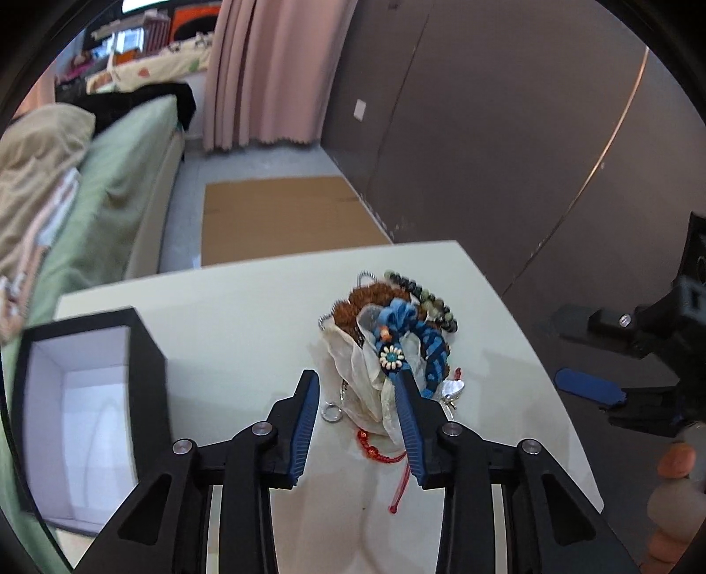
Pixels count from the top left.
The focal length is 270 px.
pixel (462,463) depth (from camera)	6.0 centimetres
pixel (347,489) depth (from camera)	13.3 centimetres
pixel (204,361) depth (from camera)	15.9 centimetres
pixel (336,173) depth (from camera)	128.7 centimetres
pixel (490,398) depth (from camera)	19.1 centimetres
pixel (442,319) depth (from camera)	19.9 centimetres
